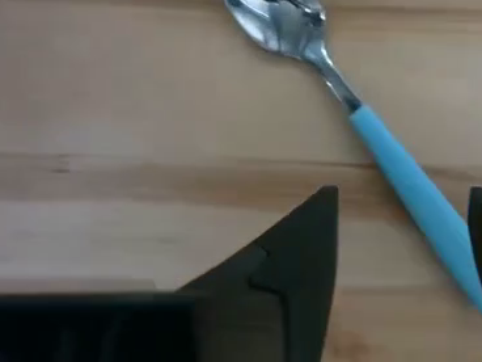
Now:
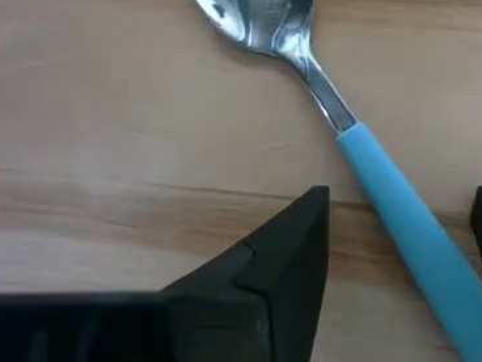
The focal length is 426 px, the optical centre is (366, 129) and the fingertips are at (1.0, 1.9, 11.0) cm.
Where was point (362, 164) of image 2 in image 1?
[368, 137]
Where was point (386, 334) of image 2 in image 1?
[391, 256]
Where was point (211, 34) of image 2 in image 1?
[246, 44]
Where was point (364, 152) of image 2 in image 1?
[369, 127]
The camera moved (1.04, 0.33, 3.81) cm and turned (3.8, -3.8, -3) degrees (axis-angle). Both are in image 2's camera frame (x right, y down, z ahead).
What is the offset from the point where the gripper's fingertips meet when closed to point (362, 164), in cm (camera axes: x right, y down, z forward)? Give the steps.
In image 1: (368, 137)
Lens distortion: small
Corrected for the turn = (368, 137) rotated by (-3.8, 3.8, 3) degrees = (395, 166)
Shift in x = 395 - 362 = 33 px
Pixels from centre = 395 - 366 = 29 px
Depth = (focal length * move right - pixels from centre * move ahead) / shift = (426 * 1.04 - 29 * 3.81) / 33 = (443.04 - 110.49) / 33 = 332.55 / 33 = 10.1 cm
Right of the camera = (x - centre x) * depth / focal length = (362 - 366) * 10.1 / 426 = -0.1 cm
Down from the camera = (y - centre y) * depth / focal length = (164 - 129) * 10.1 / 426 = 0.8 cm
Offset = (right, down, depth) - fingertips = (-0.1, 0.8, 10.1) - (1.0, 1.9, 11.0) = (-1.1, -1.1, -0.9) cm
If I closed now, would that point be between the fingertips? maybe
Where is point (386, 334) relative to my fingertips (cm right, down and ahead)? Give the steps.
In image 1: (391, 256)
Lens distortion: small
Corrected for the turn = (391, 256) rotated by (-3.8, 3.8, 3) degrees = (413, 290)
Shift in y = 290 - 334 = -44 px
Pixels from centre = 290 - 129 = 161 px
Depth = (focal length * move down - pixels from centre * move ahead) / shift = (426 * 0.33 - 161 * 3.81) / (-44) = (140.58 - 613.41) / (-44) = -472.83 / (-44) = 10.7 cm
Right of the camera = (x - centre x) * depth / focal length = (386 - 366) * 10.7 / 426 = 0.5 cm
Down from the camera = (y - centre y) * depth / focal length = (334 - 129) * 10.7 / 426 = 5.1 cm
Offset = (right, down, depth) - fingertips = (0.5, 5.1, 10.7) - (1.0, 1.9, 11.0) = (-0.5, 3.2, -0.3) cm
If I closed now, would that point be between the fingertips? no
